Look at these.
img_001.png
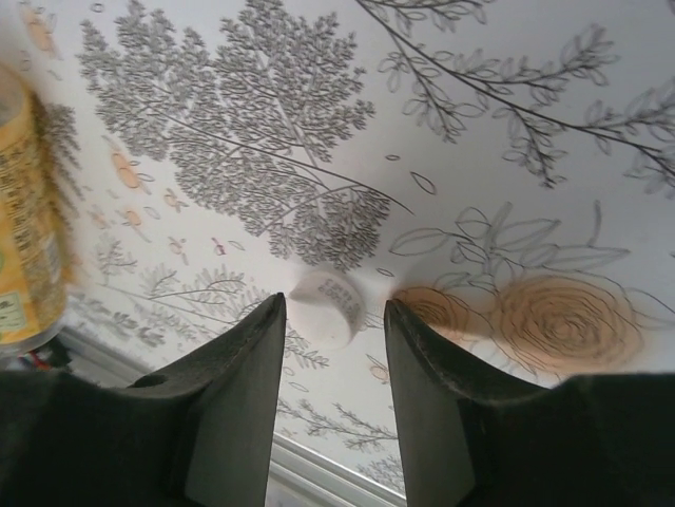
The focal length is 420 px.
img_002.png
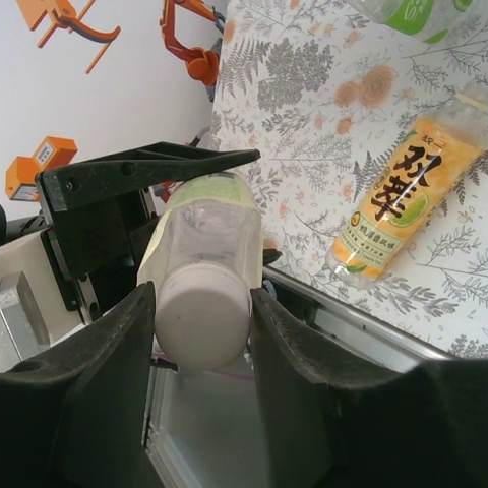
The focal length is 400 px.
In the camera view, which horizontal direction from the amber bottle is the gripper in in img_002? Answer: left
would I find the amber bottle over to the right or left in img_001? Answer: left
